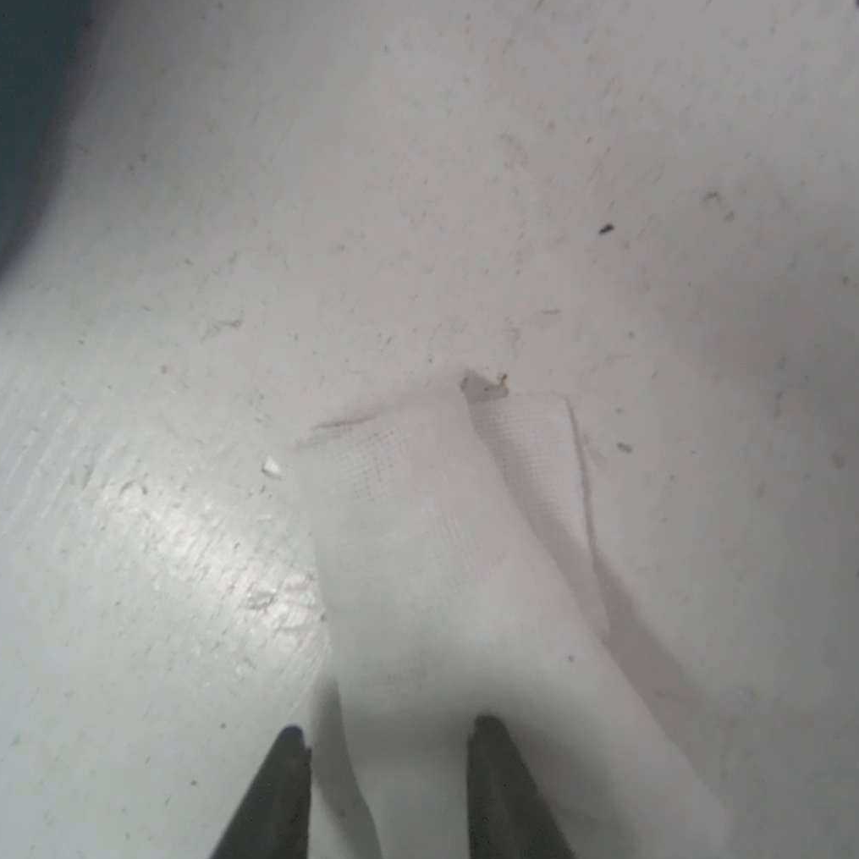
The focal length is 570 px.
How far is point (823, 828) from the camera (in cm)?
8.8
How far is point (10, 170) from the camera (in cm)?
9.5
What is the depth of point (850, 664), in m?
0.088
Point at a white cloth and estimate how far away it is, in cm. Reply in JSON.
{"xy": [440, 488], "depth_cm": 8.8}
